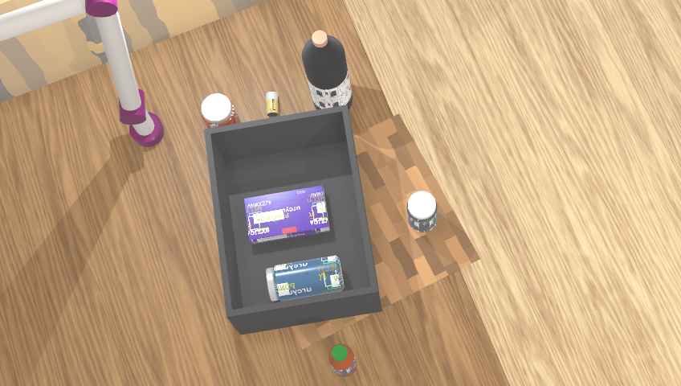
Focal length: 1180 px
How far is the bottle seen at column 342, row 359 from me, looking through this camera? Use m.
Roughly 2.29m
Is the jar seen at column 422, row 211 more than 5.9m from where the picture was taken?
No
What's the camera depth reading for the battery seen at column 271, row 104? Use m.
Roughly 2.59m
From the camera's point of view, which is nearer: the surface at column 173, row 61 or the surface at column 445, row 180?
The surface at column 173, row 61
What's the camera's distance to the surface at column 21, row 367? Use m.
Roughly 2.47m
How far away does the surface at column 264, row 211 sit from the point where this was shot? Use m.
Roughly 2.50m
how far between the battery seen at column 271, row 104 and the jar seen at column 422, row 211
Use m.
Roughly 0.44m
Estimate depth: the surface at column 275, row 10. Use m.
Roughly 2.69m
